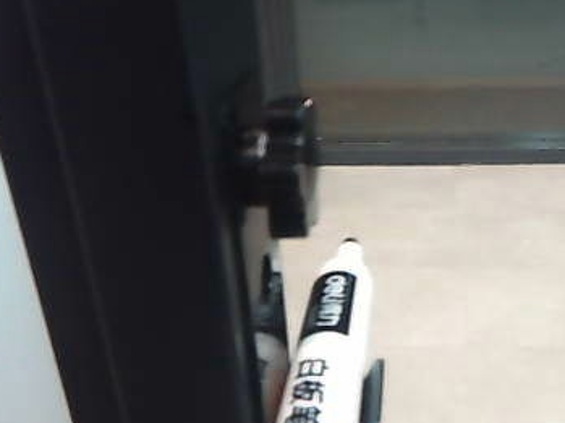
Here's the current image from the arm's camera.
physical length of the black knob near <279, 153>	21 mm
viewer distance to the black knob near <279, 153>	107 mm
